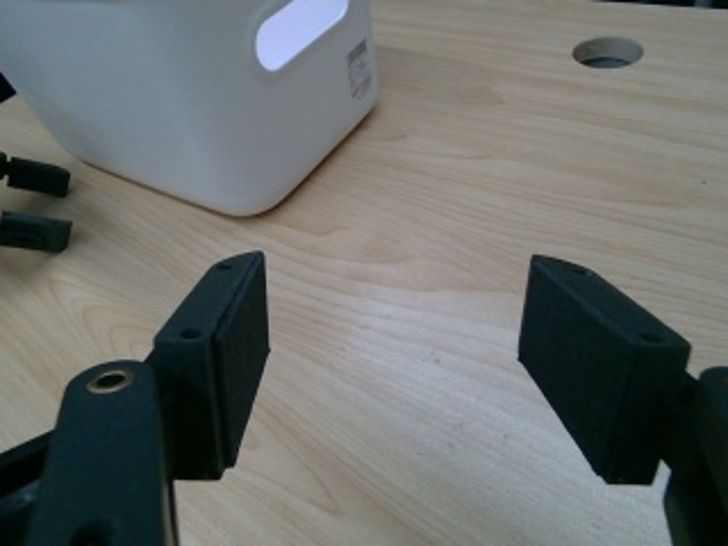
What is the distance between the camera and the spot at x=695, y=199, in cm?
About 27.3 cm.

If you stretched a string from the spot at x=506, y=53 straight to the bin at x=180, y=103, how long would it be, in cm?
About 27.8 cm.

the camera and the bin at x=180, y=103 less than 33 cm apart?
Yes.

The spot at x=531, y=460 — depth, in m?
About 0.199 m.

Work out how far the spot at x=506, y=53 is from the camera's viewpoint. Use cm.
About 40.7 cm.

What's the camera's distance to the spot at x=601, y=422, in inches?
About 3.1 in.

